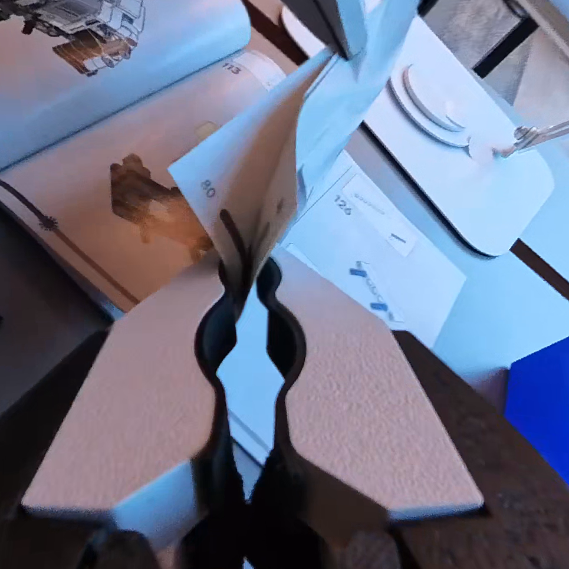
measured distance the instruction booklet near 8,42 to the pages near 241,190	141 millimetres
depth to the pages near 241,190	114 millimetres
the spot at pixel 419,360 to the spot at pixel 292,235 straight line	154 millimetres
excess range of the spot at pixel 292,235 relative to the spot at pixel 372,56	103 millimetres
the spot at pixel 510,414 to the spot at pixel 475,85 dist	284 millimetres
